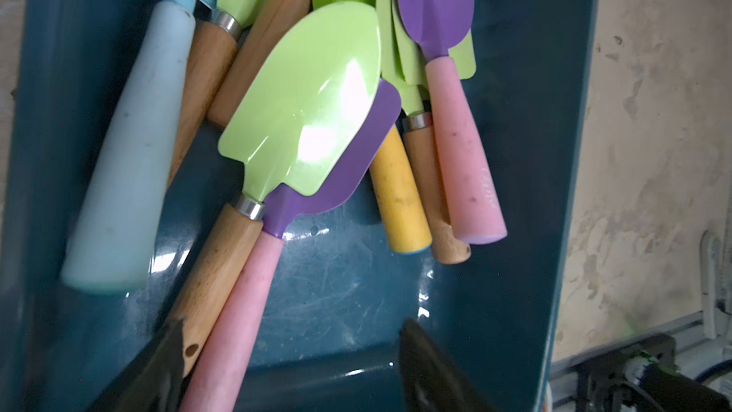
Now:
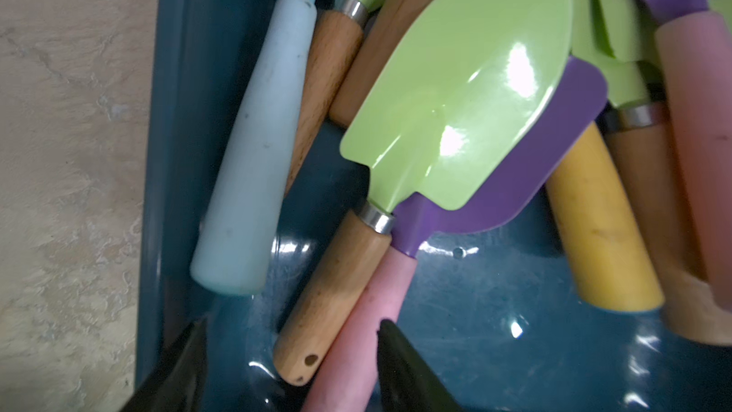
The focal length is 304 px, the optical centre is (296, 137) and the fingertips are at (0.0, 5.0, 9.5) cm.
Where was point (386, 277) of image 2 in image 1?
[259, 258]
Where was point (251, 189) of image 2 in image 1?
[131, 184]
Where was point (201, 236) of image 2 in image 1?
[75, 240]
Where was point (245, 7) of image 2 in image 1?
[119, 7]
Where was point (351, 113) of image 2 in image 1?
[228, 115]
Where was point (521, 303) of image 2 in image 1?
[357, 262]
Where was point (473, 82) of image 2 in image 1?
[321, 93]
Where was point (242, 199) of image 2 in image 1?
[122, 194]
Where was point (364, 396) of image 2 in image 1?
[242, 369]
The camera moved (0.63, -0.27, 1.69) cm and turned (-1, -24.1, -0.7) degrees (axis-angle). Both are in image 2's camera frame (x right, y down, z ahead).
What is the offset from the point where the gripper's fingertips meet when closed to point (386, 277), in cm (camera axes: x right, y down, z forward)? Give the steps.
Same point in image 1: (259, 258)
Lens distortion: small
Corrected for the turn = (259, 258) rotated by (1, 24.1, 0.7) degrees = (388, 257)
Parallax in y = 257 - 277 = -20 px
Pixels from centre = 257 - 137 = 120 px
Depth = (focal length * move down - pixels from centre * move ahead) / parallax = (304 * (-0.27) - 120 * 1.69) / (-20) = (-82.08 - 202.8) / (-20) = -284.88 / (-20) = 14.2 cm
Right of the camera ≈ 4.2 cm
Down from the camera ≈ 6.1 cm
From the fingertips = (right, down, depth) - fingertips = (4.2, 6.1, 14.2) - (0.0, 5.0, 9.5) = (4.2, 1.1, 4.7) cm
Would the fingertips close on that exact spot? no
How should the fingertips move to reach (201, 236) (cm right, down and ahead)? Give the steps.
Same point in image 1: (75, 240)
Lens distortion: small
Corrected for the turn = (75, 240) rotated by (1, 24.1, 0.7) degrees = (232, 215)
Parallax in x = 232 - 201 = 31 px
Pixels from centre = 232 - 296 = -64 px
Depth = (focal length * move right - pixels from centre * move ahead) / parallax = (304 * 0.63 - (-64) * 1.69) / 31 = (191.52 - (-108.16)) / 31 = 299.68 / 31 = 9.7 cm
Right of the camera ≈ -3.0 cm
Down from the camera ≈ 3.0 cm
From the fingertips = (right, down, depth) - fingertips = (-3.0, 3.0, 9.7) - (0.0, 5.0, 9.5) = (-3.0, -2.0, 0.2) cm
Would the fingertips close on that exact spot? no
